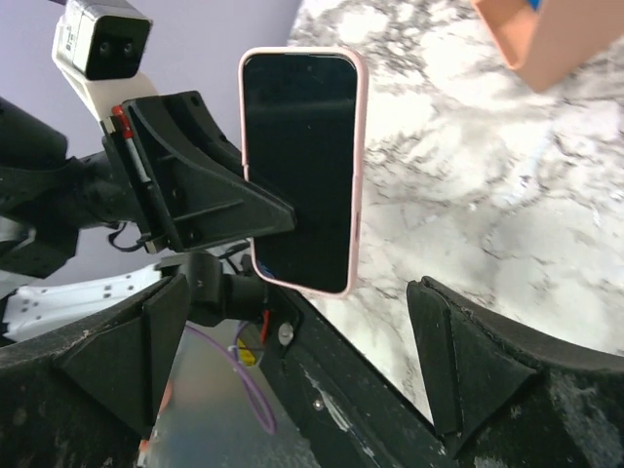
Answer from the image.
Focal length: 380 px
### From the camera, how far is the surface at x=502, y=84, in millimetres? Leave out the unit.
323

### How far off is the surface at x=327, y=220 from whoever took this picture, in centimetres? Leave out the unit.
22.9

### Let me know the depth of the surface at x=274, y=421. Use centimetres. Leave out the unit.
48.2

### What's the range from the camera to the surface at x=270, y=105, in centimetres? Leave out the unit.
21.3

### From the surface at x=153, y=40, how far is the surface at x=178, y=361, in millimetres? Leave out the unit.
604

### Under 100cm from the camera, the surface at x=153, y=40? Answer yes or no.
yes

